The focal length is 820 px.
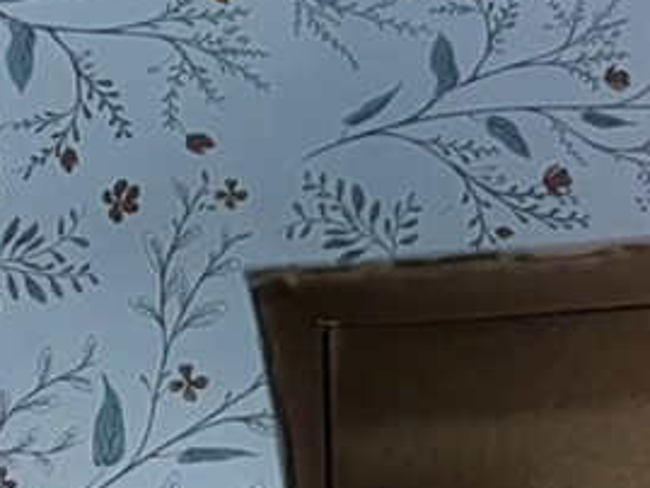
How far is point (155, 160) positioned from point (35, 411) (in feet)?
0.370

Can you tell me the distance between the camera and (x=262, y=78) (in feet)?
1.103

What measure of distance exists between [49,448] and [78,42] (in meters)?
0.176

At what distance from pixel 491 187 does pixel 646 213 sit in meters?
0.063

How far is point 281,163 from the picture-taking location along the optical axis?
326 millimetres

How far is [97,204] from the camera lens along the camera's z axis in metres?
0.328

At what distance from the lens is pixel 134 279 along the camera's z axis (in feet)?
1.046

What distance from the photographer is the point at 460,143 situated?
1.053 feet

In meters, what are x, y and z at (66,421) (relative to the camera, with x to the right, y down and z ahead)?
(-0.100, 0.070, 0.306)

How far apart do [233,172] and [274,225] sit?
1.11 inches

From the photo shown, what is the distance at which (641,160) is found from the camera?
31.2 centimetres

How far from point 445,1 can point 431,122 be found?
0.057m

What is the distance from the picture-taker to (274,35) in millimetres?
341

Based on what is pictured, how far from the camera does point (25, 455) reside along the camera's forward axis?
304mm

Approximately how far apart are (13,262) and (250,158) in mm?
108

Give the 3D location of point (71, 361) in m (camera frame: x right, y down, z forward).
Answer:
(-0.099, 0.047, 0.312)

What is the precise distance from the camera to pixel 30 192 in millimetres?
332

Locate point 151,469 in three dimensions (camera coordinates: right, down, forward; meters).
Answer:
(-0.065, 0.086, 0.299)
